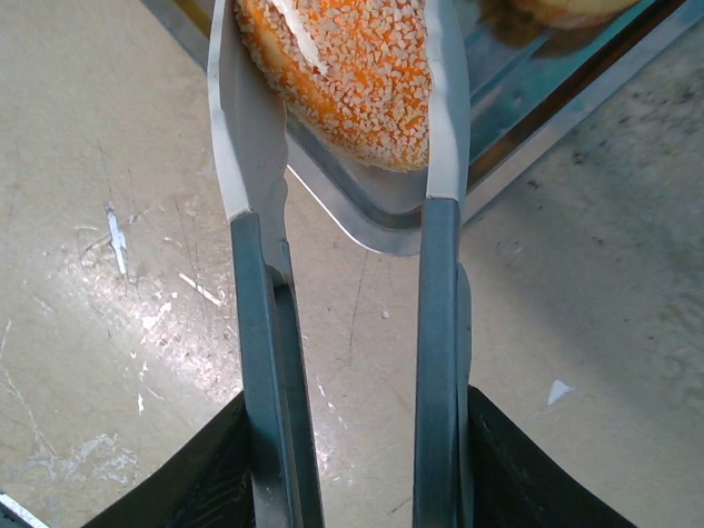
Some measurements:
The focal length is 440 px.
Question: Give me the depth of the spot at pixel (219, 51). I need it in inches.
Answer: It's roughly 4.1in from the lens.

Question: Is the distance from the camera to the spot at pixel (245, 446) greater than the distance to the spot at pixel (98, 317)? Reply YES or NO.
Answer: NO

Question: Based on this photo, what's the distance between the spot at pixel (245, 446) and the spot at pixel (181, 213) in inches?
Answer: Around 6.8in, point to point.

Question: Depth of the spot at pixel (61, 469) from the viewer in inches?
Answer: Around 9.3in.

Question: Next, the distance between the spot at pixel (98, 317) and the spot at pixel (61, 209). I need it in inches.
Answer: Best guess: 2.3in.

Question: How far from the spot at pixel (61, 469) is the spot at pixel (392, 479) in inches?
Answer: It's about 7.1in.

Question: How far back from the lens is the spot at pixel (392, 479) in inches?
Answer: Roughly 9.1in from the viewpoint.

